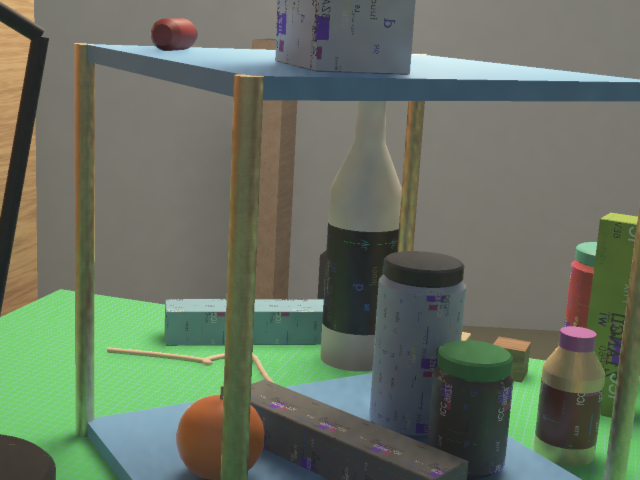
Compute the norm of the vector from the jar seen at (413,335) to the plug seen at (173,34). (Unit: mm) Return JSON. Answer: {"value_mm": 310}
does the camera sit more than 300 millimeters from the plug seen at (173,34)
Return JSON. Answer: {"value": true}
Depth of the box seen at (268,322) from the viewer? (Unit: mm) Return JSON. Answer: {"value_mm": 1086}
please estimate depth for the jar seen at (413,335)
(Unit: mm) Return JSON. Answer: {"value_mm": 815}
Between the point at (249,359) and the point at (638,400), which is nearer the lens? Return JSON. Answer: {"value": "point at (249,359)"}
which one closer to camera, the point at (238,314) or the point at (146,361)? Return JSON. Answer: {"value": "point at (238,314)"}
